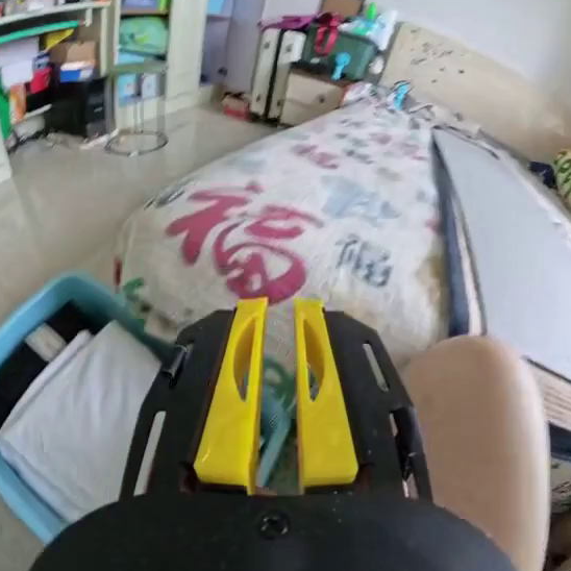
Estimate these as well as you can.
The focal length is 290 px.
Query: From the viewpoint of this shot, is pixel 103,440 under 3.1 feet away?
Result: Yes.
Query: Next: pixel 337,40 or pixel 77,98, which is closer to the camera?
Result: pixel 77,98
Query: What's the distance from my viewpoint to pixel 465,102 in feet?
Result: 7.5
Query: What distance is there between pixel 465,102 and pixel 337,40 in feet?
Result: 4.6
